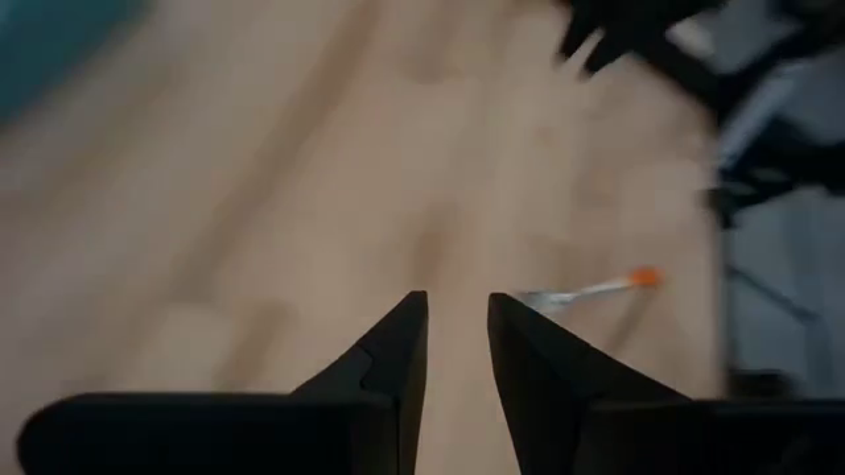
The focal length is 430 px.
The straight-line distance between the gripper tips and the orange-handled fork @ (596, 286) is 32 centimeters.
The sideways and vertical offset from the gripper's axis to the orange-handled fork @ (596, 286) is 15 centimeters to the right and 12 centimeters down.
